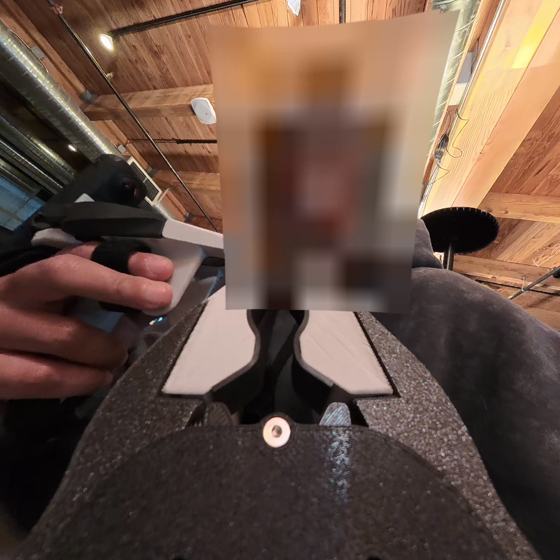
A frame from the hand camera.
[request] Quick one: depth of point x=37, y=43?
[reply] ~2.83 m
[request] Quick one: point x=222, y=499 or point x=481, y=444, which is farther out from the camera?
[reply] Point x=481, y=444
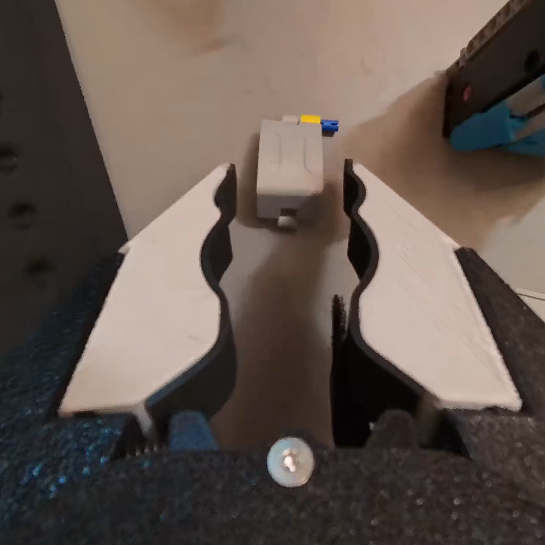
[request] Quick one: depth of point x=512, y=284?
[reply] ~0.16 m
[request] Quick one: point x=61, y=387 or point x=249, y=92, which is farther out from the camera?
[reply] Point x=249, y=92
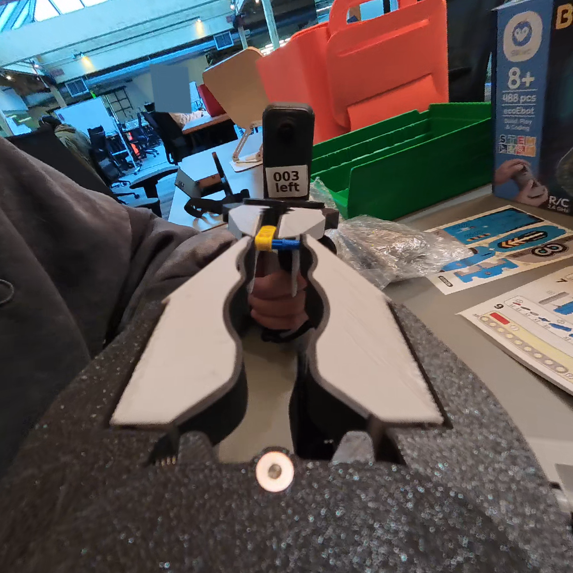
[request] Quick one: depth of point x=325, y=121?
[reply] ~0.61 m
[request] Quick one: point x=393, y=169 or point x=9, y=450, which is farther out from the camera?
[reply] Point x=393, y=169
